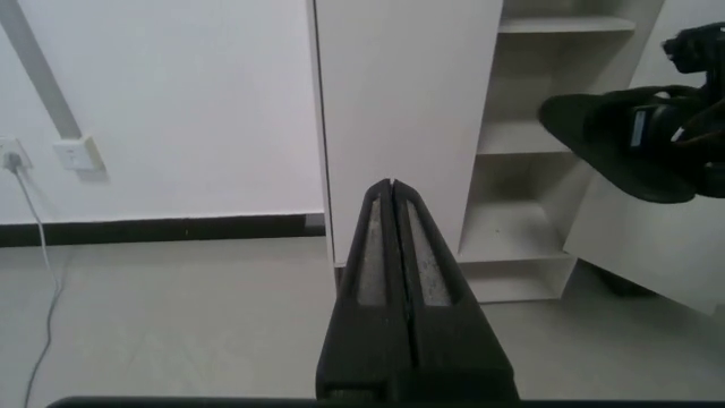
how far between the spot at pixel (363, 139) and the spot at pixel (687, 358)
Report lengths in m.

Roughly 0.623 metres in a straight line.

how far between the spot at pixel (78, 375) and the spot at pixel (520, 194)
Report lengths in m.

Roughly 0.794 metres in a straight line.

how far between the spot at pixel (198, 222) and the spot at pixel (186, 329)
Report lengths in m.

Roughly 0.216 metres in a straight line.

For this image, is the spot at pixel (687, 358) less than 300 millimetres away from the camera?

no

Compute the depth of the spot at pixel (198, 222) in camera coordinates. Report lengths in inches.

Looks like 28.9 inches.

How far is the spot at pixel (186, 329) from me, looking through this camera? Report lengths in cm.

About 61.0 centimetres.

